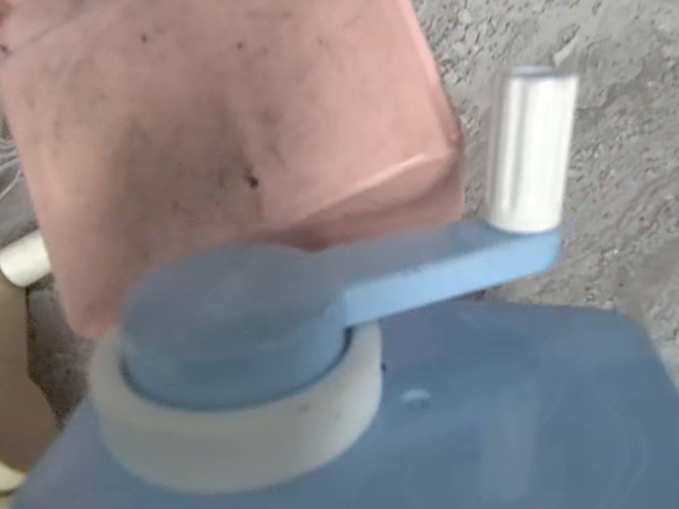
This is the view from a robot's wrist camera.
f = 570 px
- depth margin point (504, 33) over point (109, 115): 1.9 inches
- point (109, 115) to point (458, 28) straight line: 3.7 inches
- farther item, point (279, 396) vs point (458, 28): point (458, 28)
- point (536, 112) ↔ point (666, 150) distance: 3.3 inches
